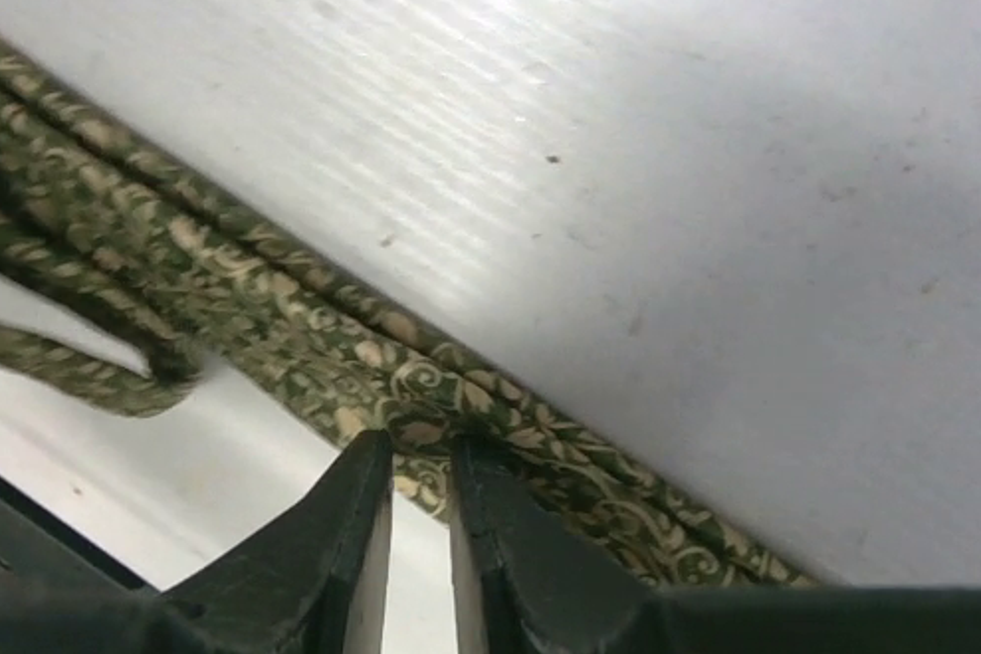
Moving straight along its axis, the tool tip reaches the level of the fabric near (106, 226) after 31 mm.
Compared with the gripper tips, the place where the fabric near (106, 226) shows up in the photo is higher.
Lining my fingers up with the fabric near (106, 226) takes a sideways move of 55 mm to the left.
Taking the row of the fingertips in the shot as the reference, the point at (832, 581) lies below it.
